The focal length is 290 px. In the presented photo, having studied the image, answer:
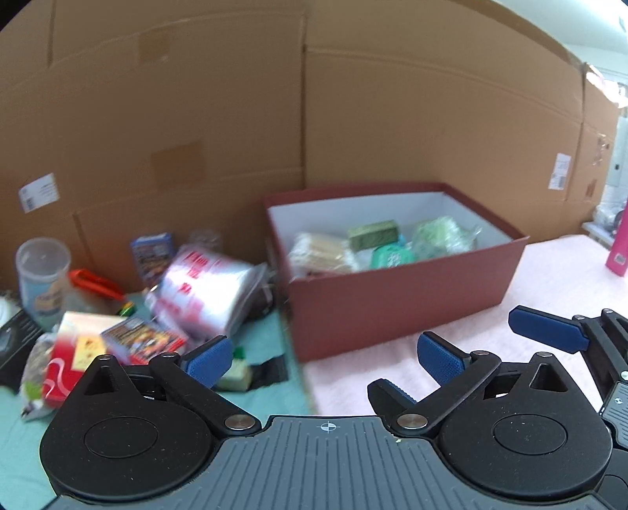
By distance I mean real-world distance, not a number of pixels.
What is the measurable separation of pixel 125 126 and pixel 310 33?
0.831ft

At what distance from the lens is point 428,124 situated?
37.7 centimetres

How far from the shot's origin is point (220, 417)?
0.061 metres

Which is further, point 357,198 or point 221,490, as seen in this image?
point 357,198

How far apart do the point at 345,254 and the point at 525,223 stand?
1.581 ft

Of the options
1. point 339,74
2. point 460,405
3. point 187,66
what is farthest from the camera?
point 339,74

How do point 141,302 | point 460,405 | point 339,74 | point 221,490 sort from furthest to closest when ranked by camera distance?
1. point 141,302
2. point 339,74
3. point 460,405
4. point 221,490

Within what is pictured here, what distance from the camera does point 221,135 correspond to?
1.044 feet

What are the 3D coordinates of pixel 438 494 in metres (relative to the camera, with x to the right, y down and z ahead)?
(0.020, 0.041, 0.037)

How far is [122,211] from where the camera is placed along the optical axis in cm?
32.1

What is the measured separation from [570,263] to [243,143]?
2.087ft

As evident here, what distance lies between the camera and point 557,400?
2.10 inches

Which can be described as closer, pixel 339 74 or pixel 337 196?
pixel 339 74

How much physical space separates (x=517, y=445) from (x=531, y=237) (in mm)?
713

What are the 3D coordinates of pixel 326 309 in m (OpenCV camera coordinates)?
(0.001, 0.037, 0.245)

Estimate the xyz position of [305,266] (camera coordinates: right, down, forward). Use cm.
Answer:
(-2.3, 0.1, 33.2)

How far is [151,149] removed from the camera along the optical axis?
29.6 cm

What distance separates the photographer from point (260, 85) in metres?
0.299

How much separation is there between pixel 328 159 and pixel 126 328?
329mm

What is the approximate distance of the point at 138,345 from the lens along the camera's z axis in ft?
0.812

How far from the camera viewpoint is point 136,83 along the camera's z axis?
9.52 inches

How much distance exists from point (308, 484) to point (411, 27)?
460mm
